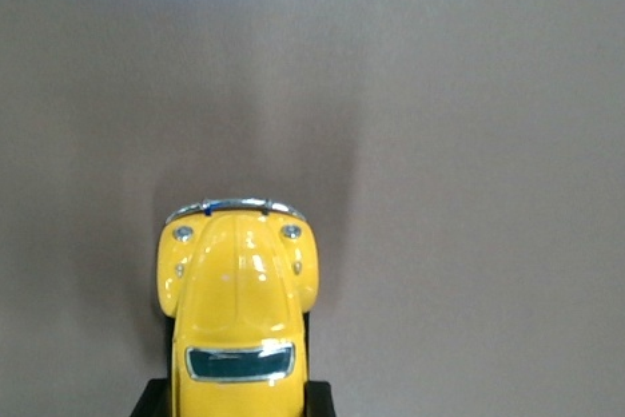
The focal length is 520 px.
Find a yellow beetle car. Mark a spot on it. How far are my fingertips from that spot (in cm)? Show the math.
Where the fingertips would meet: pixel (241, 410), depth ≈ 16.4 cm
Yellow beetle car: pixel (238, 368), depth ≈ 14.3 cm
Ahead = object depth - fingertip depth = 14.3 - 16.4 = -2.1 cm
Right of the fingertips ≈ 0.0 cm
Down from the fingertips ≈ -1.9 cm
Distance = √(ahead² + right² + down²) = √((-2.1)² + 0.0² + (-1.9)²) = 2.8 cm
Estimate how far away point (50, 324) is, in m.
0.166
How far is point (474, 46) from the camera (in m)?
0.163
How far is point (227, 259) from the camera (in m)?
0.146
